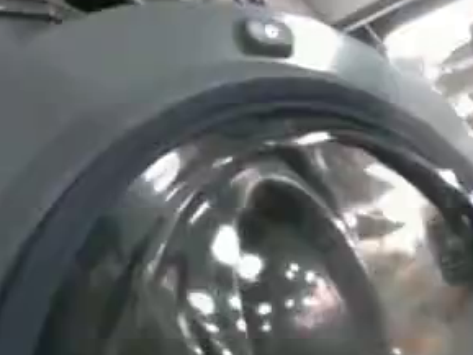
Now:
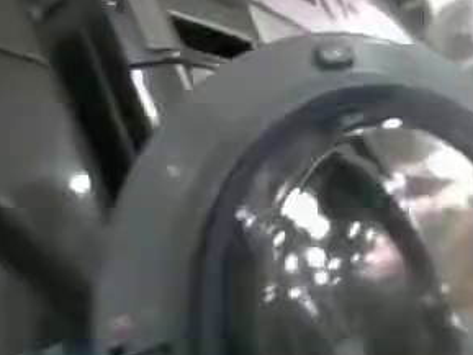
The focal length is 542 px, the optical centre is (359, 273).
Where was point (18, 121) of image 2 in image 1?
out of view
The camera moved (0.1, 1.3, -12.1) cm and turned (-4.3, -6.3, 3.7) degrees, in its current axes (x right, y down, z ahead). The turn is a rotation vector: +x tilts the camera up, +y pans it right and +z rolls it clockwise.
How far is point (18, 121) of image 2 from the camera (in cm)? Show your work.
In image 1: out of view, so can't triangulate
Depth by eye: about 39.5 cm
